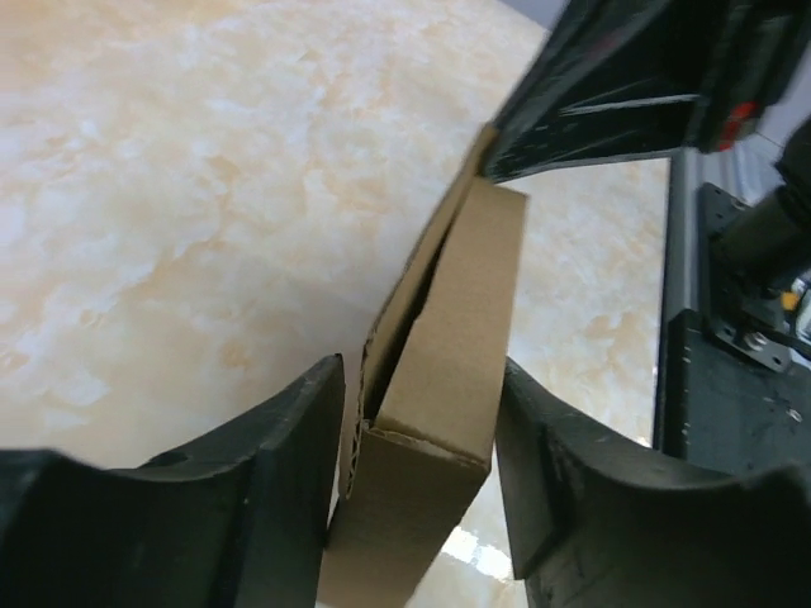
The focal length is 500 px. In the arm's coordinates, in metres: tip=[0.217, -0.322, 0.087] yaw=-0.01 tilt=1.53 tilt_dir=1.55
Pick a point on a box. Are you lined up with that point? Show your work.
Box: at (450, 318)
Spot straight below the gripper: (415, 368)
Error right in the image ≈ -0.002 m
Error up in the image ≈ -0.003 m
Image right, in the arm's axes = (cos(yaw), sin(yaw)) = (cos(-0.01), sin(-0.01)) = (1.000, -0.010)
Image up, in the arm's axes = (-sin(yaw), cos(yaw)) = (0.010, 1.000)
Move = error right × image right + error up × image up = -0.002 × (1.000, -0.010) + (-0.003) × (0.010, 1.000) = (-0.002, -0.003) m
Goal = tip + move = (0.217, -0.322) + (-0.002, -0.003) = (0.215, -0.325) m
Distance to move = √((-0.002)² + (-0.003)²) = 0.004 m
Lined up (within 0.02 m)? 0.004 < 0.02, so yes
